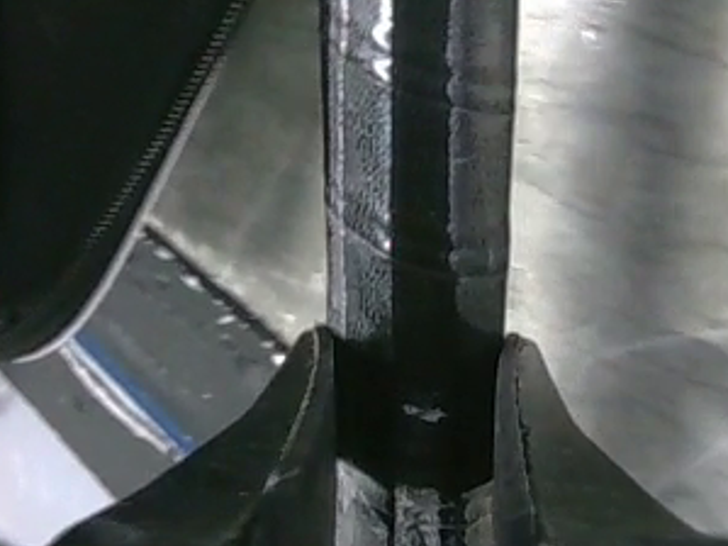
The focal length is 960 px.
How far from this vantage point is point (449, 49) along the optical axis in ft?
0.379

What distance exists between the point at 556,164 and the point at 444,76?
0.172ft

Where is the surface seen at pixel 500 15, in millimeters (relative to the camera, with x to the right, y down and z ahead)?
(17, -32, 118)

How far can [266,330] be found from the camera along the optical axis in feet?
0.811

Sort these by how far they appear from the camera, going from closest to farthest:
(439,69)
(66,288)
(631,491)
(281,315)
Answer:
(631,491) → (439,69) → (66,288) → (281,315)

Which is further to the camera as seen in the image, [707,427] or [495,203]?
[707,427]

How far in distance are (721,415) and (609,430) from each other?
2.4cm

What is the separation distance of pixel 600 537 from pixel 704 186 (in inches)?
3.36

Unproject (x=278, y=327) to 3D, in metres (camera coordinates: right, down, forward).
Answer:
(-0.021, 0.013, 0.243)

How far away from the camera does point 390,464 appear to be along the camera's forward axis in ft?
0.446

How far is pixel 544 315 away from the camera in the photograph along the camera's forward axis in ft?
0.580

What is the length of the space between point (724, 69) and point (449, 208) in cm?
4.8

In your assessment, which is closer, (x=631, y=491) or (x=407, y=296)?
(x=631, y=491)

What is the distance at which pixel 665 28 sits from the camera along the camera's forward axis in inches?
5.48

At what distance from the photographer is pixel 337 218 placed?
13.2 centimetres

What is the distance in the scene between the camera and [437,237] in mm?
124

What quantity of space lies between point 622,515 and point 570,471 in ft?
0.035

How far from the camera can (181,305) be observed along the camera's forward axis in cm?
27.3

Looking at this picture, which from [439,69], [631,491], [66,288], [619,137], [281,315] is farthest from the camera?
[281,315]

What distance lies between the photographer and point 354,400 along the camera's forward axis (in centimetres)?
13.1

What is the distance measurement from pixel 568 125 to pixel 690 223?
27 millimetres

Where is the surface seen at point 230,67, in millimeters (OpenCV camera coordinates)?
(-30, -47, 222)
